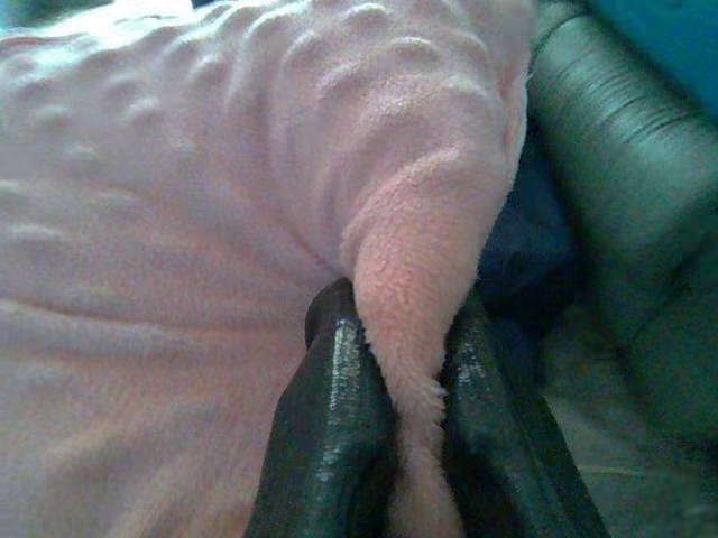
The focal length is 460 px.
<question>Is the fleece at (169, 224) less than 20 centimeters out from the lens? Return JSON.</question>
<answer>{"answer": true}</answer>
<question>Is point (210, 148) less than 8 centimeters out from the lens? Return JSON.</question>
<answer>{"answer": false}</answer>
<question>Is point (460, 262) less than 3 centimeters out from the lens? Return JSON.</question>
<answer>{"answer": false}</answer>
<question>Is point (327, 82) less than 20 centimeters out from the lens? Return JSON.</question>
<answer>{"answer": true}</answer>
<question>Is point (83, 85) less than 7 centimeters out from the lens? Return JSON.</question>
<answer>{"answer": false}</answer>
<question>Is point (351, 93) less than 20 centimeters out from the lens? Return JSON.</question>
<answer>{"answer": true}</answer>
